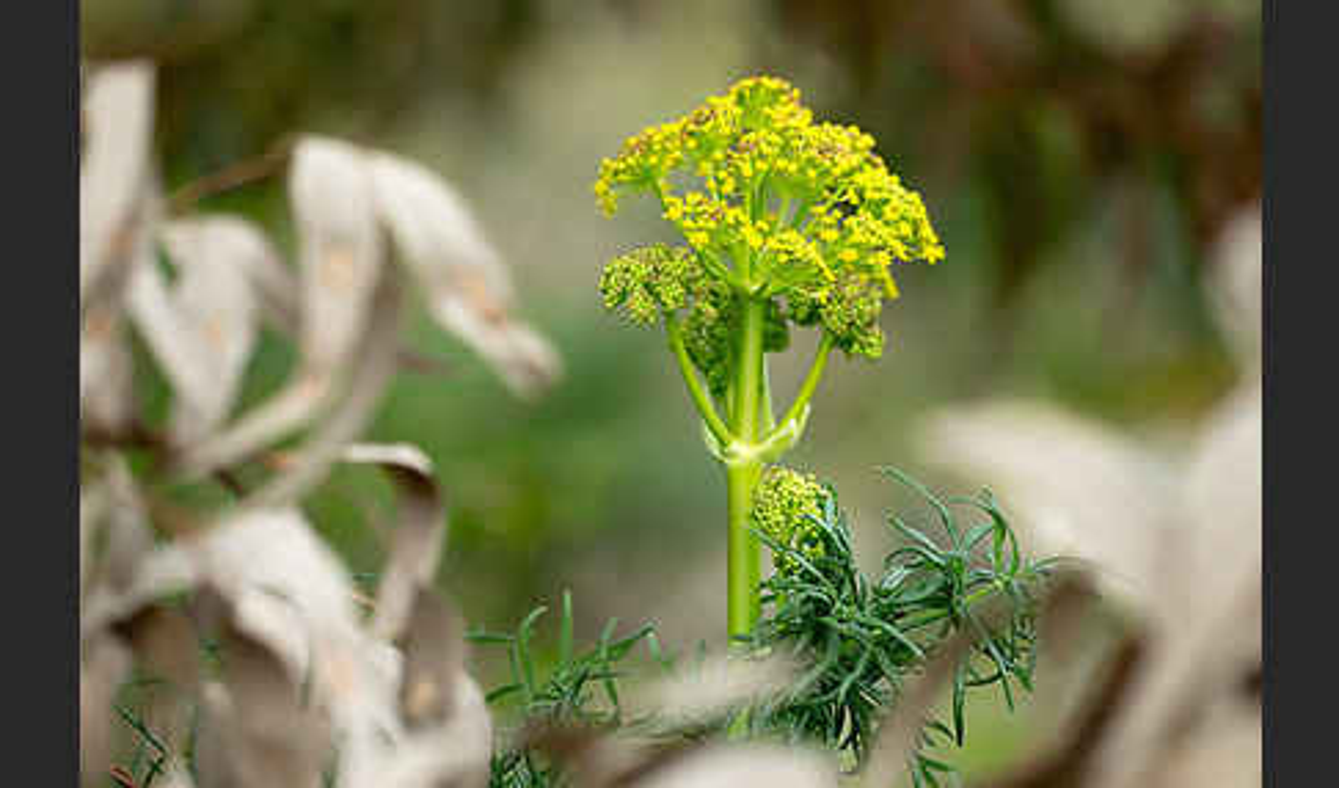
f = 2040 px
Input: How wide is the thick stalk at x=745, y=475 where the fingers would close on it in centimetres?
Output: Looks like 1.1 cm.
